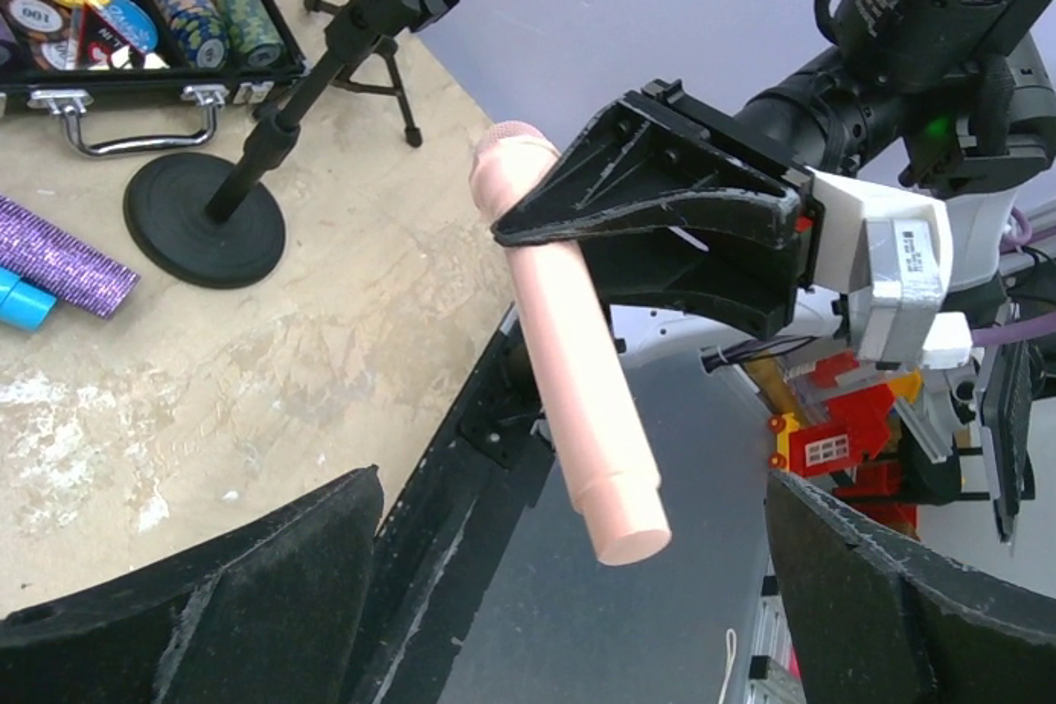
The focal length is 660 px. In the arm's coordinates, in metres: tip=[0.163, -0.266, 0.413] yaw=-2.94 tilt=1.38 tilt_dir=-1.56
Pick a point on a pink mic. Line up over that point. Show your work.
Pink mic: pixel (595, 425)
Going straight down, the gripper lands at: (140, 617)
Gap right in the picture ≈ 0.048 m
Gap up in the picture ≈ 0.038 m
Picture right, in the arm's axes = (cos(yaw), sin(yaw)) = (cos(-2.94), sin(-2.94)) = (-0.980, -0.200)
Picture up, in the arm's axes = (-sin(yaw), cos(yaw)) = (0.200, -0.980)
Move = gap right × picture right + gap up × picture up = 0.048 × (-0.980, -0.200) + 0.038 × (0.200, -0.980) = (-0.039, -0.047) m
Goal = tip + move = (0.163, -0.266) + (-0.039, -0.047) = (0.124, -0.313) m
Distance to move = √((-0.039)² + (-0.047)²) = 0.061 m
Lined up before the move (within 0.02 m)? 0.061 ≥ 0.02, so no
